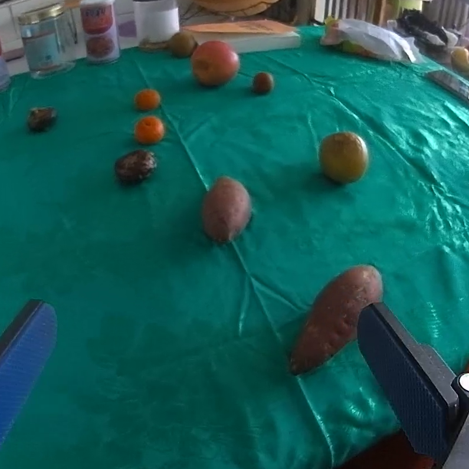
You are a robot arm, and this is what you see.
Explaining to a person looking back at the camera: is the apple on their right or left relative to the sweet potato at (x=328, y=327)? Right.
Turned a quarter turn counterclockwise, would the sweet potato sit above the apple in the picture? Yes.
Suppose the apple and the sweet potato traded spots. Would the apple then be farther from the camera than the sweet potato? No.
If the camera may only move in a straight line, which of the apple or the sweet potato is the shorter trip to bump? The sweet potato.
